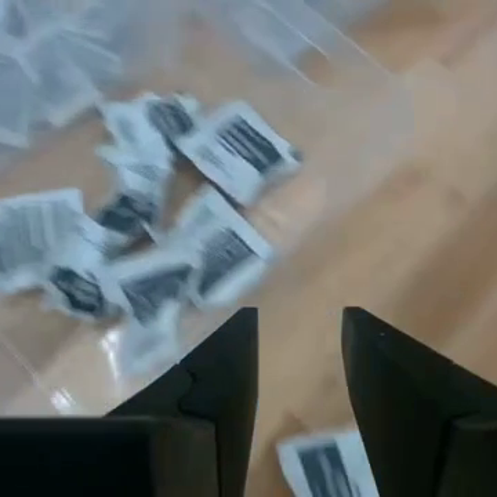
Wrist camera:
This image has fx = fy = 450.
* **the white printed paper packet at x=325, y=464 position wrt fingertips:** 1.8 centimetres right, 10.4 centimetres down, 6.1 centimetres forward
